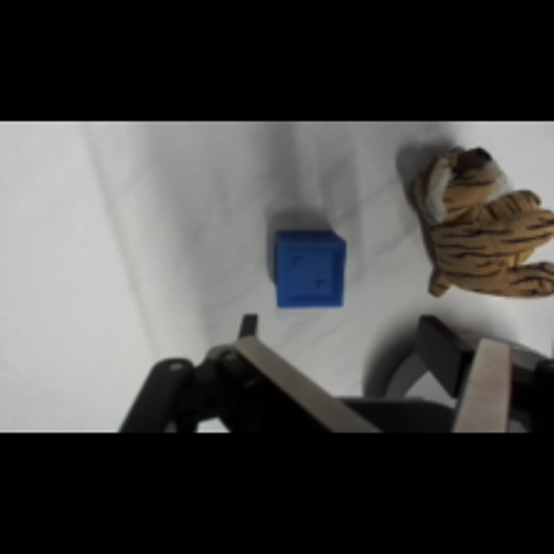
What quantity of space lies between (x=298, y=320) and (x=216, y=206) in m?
0.139

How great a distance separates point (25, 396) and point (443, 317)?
455 mm

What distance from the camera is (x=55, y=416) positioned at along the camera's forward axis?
0.330 m

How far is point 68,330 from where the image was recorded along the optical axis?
0.996ft

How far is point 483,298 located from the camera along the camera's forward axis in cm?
31.0

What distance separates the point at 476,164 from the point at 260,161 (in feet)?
0.564

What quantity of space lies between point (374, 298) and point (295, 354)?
103 mm

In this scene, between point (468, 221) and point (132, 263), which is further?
point (132, 263)

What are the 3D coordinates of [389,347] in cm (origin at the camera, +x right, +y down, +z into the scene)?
(12.0, 7.2, 32.3)

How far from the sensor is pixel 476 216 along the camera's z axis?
240mm

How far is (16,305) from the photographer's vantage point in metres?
0.294

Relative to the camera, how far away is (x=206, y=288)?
0.297 metres

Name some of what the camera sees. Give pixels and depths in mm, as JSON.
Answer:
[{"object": "blue cube", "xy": [310, 268], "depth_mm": 246}, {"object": "brown striped plush toy", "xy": [485, 226], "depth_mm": 233}]

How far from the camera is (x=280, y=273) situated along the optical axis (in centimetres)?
24.5

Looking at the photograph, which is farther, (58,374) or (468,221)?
(58,374)

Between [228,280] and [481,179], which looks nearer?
[481,179]

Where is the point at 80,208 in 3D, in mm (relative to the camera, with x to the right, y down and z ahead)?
(-180, -65, 272)

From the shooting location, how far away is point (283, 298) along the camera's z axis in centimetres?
25.2
